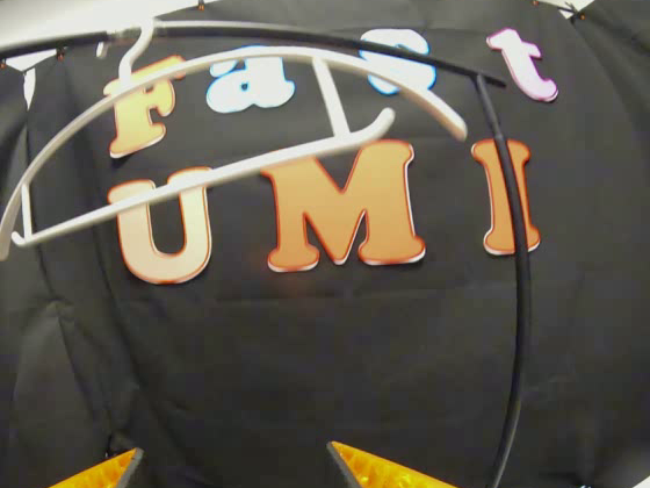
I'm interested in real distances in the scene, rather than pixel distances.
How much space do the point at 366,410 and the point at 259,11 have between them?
129.3 centimetres

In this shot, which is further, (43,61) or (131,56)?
(43,61)

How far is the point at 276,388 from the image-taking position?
2.871ft

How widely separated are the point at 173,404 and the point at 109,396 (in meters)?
0.225

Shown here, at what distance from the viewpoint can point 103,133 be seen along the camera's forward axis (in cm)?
95.8

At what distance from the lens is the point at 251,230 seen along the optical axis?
0.908 m

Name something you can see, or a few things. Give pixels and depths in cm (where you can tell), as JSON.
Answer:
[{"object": "white plastic hanger", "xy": [223, 166]}, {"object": "garment rail", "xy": [524, 317], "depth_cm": 40.1}]

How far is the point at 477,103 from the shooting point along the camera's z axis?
87.4cm

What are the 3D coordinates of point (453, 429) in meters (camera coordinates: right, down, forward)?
(0.376, 0.529, 0.842)

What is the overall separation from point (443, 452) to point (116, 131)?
1.412 meters

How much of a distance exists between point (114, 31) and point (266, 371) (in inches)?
34.16

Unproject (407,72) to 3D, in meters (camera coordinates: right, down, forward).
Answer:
(0.248, -0.508, 0.883)

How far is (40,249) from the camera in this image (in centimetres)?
89.4

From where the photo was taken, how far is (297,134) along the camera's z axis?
0.912 m

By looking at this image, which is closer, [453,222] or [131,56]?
[131,56]

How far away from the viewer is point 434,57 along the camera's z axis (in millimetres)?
393

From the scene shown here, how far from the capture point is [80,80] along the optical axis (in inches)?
36.35
